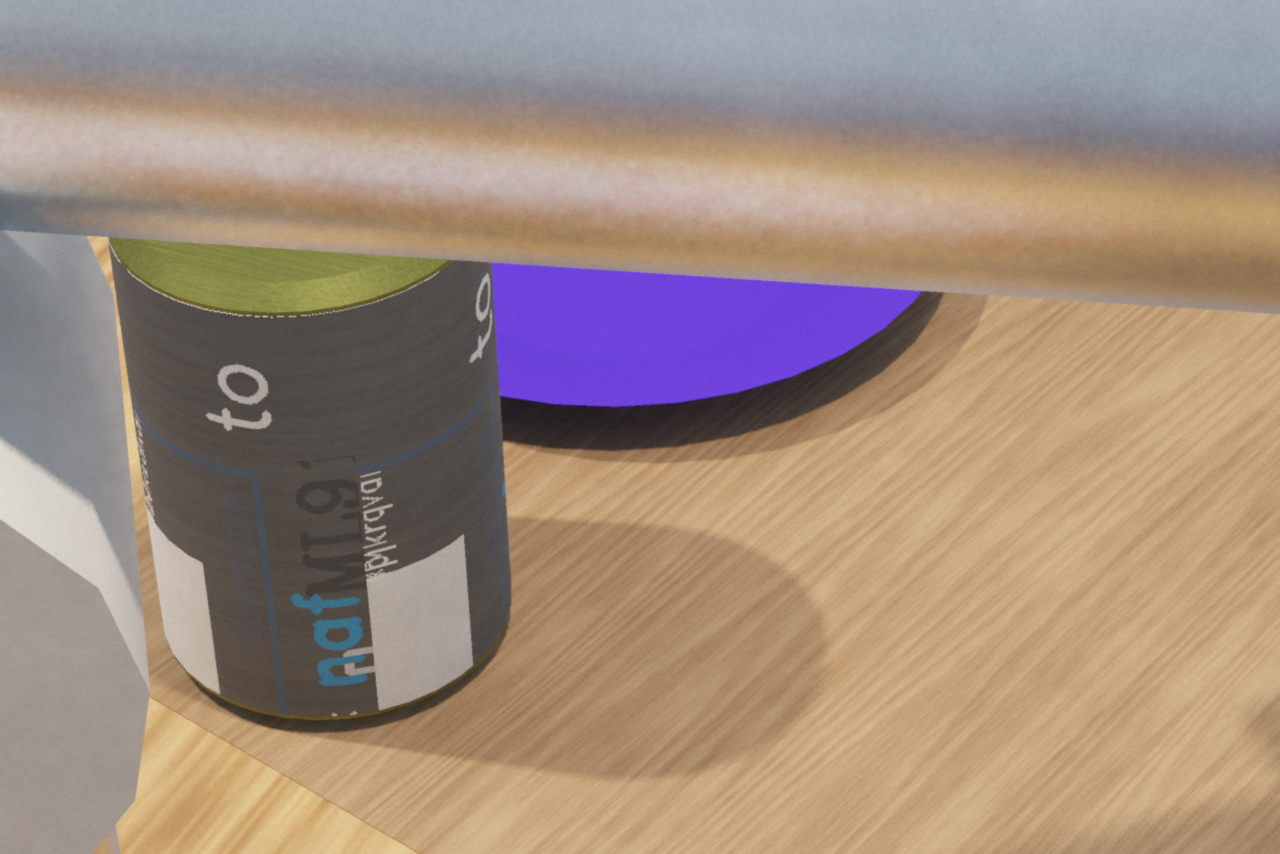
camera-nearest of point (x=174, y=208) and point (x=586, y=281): point (x=174, y=208)
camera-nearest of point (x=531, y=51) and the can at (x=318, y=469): point (x=531, y=51)
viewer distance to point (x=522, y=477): 75.2 cm
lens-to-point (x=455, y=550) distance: 67.3 cm
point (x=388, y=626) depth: 67.3 cm
